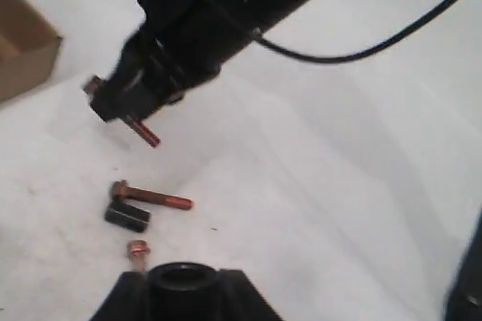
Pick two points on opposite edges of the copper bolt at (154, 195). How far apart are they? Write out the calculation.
True span ≈ 7.3 cm
Edges: (111, 188), (192, 201)
Span in the image = √((192 − 111)² + (201 − 188)²) = 82 px
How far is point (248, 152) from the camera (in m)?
0.482
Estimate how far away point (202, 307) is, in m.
0.103
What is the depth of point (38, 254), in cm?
34.0
